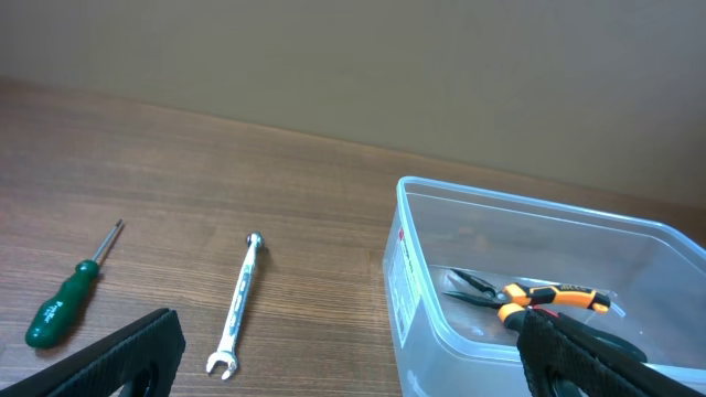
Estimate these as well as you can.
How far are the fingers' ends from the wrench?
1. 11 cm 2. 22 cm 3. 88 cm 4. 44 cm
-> 2. 22 cm
